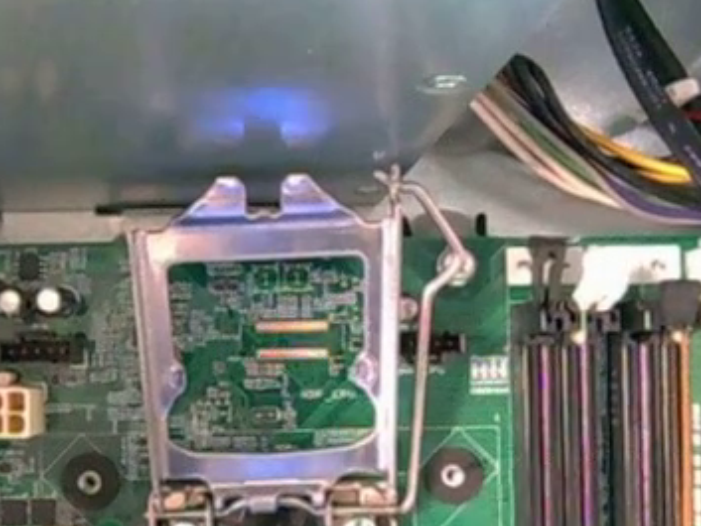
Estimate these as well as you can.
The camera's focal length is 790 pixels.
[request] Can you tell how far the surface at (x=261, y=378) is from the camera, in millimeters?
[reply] 162 millimeters
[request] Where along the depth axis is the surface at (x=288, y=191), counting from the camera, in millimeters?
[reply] 138 millimeters
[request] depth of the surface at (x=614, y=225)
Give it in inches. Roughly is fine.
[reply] 7 inches
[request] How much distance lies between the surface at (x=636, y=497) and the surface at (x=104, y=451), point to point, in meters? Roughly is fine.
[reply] 0.11 meters
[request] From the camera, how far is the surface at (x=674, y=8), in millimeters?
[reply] 198 millimeters
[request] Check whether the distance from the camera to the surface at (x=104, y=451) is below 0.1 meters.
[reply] no
